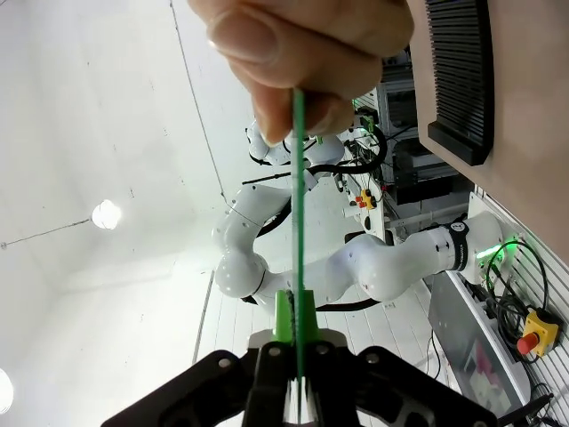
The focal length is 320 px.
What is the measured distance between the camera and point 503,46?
1.145ft

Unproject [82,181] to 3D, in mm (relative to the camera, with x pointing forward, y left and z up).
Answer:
(4771, 3541, 674)

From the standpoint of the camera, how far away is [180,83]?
4337mm

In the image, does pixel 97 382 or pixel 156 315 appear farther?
pixel 156 315

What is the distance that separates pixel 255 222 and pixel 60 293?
510.8 cm

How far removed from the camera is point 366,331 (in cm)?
299.3

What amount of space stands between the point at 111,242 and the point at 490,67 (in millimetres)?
6031

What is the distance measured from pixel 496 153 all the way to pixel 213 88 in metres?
4.640

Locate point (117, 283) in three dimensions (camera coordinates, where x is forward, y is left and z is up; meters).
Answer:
(4.249, 2.492, -0.931)

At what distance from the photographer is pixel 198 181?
5.214 metres

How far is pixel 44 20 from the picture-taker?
326.2cm

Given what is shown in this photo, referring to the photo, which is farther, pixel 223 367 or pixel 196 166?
pixel 196 166

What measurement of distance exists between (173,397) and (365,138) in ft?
5.909

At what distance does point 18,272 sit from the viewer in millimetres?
3500

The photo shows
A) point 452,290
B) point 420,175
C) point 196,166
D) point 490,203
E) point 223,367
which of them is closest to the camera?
point 223,367

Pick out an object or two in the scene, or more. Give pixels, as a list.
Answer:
- PCB (299, 195)

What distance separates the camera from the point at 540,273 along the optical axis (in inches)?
21.34

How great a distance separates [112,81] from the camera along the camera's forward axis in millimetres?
4057
